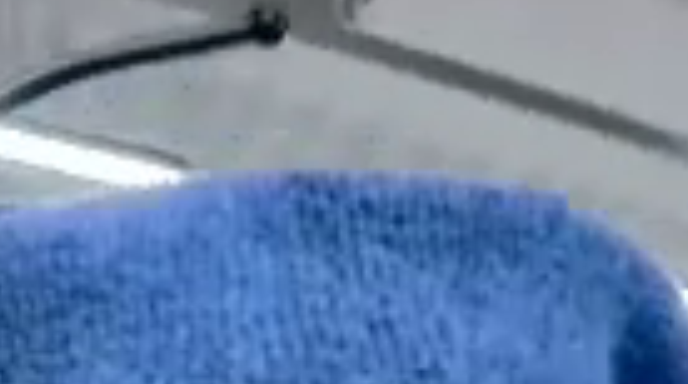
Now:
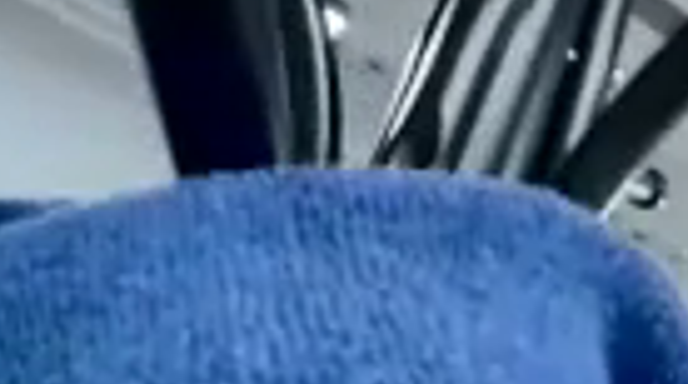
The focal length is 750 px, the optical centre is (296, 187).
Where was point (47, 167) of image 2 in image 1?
out of view
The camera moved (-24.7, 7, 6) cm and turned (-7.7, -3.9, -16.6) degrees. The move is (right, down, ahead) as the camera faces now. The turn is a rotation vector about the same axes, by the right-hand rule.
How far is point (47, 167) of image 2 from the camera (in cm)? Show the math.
Match in image 1: out of view, so can't triangulate
Depth by eye ≈ 321.0 cm
